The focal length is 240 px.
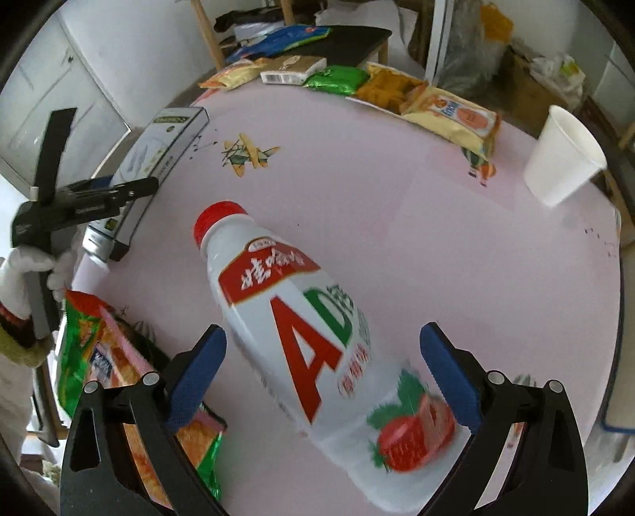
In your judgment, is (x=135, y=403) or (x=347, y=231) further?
(x=347, y=231)

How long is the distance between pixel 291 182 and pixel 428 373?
6.83 inches

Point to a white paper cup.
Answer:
(563, 159)

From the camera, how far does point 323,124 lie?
0.216m

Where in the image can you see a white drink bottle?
(302, 337)

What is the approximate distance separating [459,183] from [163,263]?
0.262 m

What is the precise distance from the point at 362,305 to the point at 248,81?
1.107 feet

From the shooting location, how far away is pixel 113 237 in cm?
17.0

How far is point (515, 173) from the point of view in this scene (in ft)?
0.572

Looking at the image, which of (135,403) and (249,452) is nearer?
(135,403)

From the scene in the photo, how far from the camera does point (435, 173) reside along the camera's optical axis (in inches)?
7.16

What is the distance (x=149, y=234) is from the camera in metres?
0.194

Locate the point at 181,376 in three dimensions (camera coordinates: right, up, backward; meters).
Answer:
(-0.050, -0.041, -0.070)

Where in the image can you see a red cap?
(216, 218)

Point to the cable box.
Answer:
[158, 139]

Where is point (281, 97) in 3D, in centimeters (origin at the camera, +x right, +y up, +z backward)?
(-4.9, 19.9, -24.5)

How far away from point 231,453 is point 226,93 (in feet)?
1.332

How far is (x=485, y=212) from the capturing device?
16.4 cm

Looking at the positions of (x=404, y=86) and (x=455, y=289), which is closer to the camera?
(x=455, y=289)

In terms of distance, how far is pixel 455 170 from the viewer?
0.181m

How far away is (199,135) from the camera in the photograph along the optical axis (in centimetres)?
23.6
